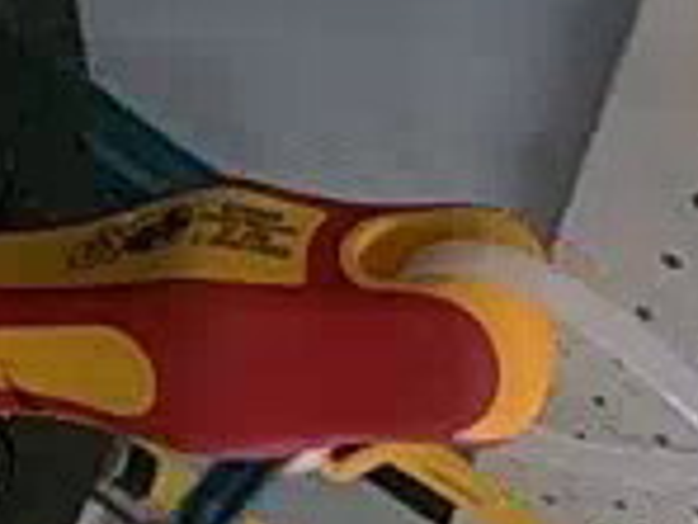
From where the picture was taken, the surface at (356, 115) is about 42.9 centimetres away.
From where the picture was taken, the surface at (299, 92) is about 44.3 centimetres away.
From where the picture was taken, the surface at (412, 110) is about 40.6 centimetres away.
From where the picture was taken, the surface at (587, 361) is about 38.0 centimetres away.
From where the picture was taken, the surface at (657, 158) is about 30.3 centimetres away.
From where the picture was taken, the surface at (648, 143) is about 30.2 centimetres away.
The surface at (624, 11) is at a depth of 31.5 centimetres.
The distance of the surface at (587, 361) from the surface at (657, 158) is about 10.4 centimetres.
